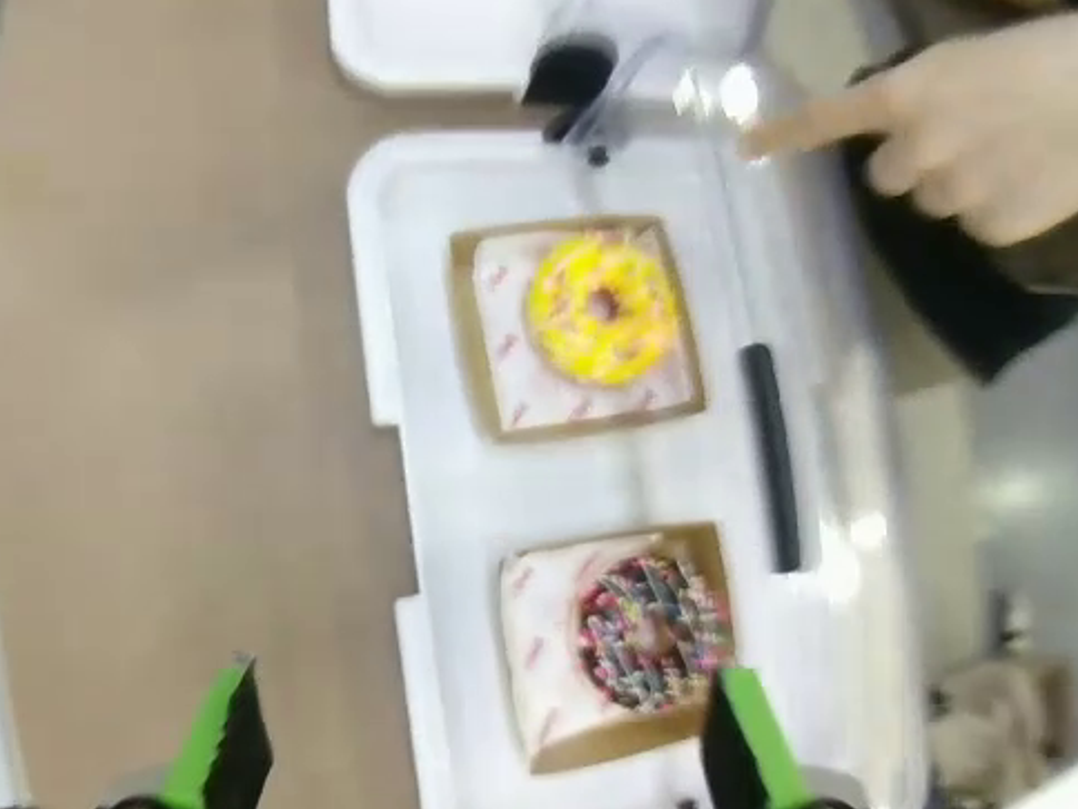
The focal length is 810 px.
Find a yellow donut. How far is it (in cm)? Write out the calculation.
Location: (602, 308)
Edges: (602, 237), (602, 384)
Apparent size = 384 - 237 = 147 px
Actual size ≈ 9.1 cm
Depth = focal length * actual size / apparent size = 810 * 9.1 / 147 = 50.1 cm
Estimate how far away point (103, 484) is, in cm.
44.1
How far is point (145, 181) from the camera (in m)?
0.464
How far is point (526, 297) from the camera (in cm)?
48.7
